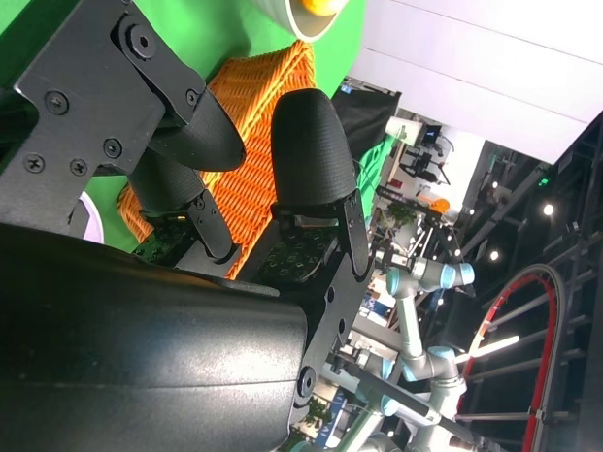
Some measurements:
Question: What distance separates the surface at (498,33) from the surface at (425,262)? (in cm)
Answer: 132.2cm.

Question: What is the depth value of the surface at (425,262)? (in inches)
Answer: 47.0in.

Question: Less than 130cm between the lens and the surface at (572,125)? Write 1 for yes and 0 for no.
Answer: 0

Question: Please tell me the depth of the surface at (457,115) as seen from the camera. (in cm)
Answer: 233.2cm.

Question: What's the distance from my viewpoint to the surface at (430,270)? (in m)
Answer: 1.189m.

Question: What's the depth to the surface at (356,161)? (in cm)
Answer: 108.6cm.

